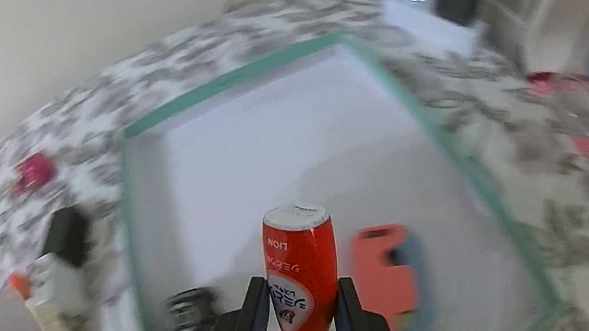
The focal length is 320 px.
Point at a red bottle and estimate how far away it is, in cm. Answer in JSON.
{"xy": [298, 238], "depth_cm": 10.0}
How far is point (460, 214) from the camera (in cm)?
20.1
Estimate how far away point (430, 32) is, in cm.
29.2
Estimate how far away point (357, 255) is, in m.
0.18
